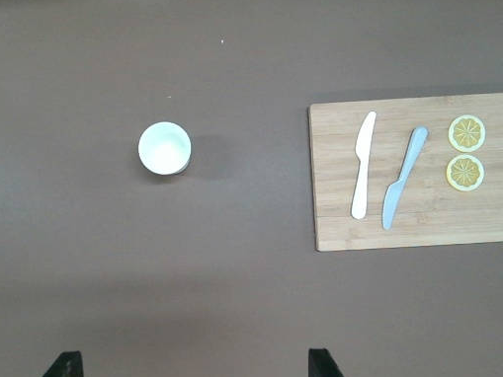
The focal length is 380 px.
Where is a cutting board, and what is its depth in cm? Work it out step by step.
Position in the image: (434, 215)
Opposite edges: (412, 98), (420, 245)
Apparent size = sqrt((420 - 412)^2 + (245 - 98)^2) = 147 px
True size ≈ 23.8 cm
Depth = focal length * true size / apparent size = 380 * 23.8 / 147 = 61.5 cm
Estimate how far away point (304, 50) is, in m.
0.628
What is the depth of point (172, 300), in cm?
63.6
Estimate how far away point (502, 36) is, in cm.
61.9
